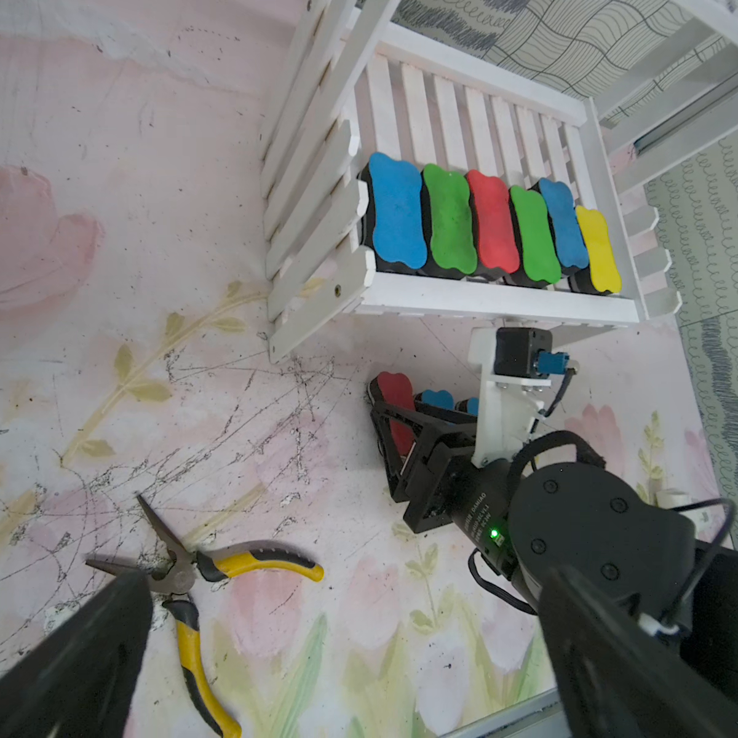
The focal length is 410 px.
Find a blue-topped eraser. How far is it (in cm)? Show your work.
Location: (556, 193)
Endpoints: (551, 181), (578, 270)
Span in pixels = sqrt((578 - 551)^2 + (270 - 181)^2) = 93 px
Physical span: about 7.1 cm
Depth = focal length * physical span / span in pixels = 410 * 7.1 / 93 = 31.3 cm
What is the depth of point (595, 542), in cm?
18.0
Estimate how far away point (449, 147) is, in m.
0.32
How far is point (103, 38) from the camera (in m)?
0.35
